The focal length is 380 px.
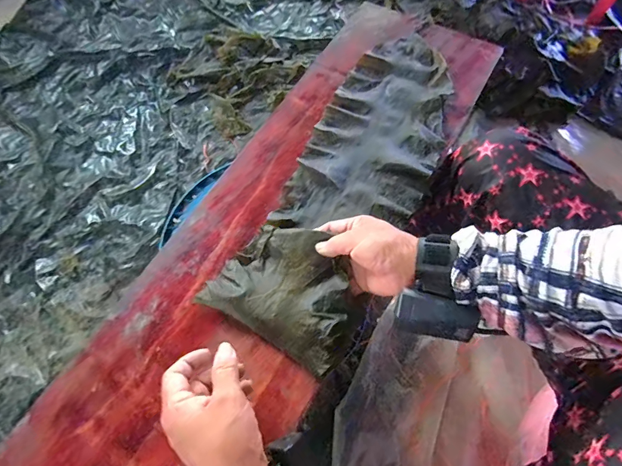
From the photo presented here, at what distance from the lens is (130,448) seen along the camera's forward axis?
38.6 centimetres

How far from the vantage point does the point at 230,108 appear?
42.57 inches

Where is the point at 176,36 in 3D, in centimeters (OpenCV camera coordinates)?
(-42.6, -62.5, 121.7)

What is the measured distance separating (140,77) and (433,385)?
1.143m

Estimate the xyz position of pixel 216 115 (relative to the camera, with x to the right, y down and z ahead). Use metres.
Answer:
(-0.264, -0.333, 1.077)

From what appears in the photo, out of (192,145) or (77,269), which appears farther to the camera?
(192,145)

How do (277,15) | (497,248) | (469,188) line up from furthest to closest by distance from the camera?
(277,15) > (469,188) > (497,248)

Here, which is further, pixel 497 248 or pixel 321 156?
pixel 321 156

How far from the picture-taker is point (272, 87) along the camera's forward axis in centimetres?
110.0

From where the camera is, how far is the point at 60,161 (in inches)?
40.24

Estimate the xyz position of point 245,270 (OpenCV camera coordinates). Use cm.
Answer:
(-7.5, 4.4, 44.4)

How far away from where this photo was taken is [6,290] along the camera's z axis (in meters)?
0.894

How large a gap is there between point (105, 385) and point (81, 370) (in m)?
0.034

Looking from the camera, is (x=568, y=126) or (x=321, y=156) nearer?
(x=321, y=156)

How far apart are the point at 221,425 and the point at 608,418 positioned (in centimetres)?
30.2

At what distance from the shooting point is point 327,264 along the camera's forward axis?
424mm

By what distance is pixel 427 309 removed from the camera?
0.321 m

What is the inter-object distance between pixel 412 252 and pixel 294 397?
20.0cm

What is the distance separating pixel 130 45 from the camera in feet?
3.875

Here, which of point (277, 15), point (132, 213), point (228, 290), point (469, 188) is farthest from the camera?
point (277, 15)

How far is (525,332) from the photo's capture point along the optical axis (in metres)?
0.303

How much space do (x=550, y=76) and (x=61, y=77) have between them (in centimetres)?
140.3

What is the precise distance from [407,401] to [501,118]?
30.95 inches
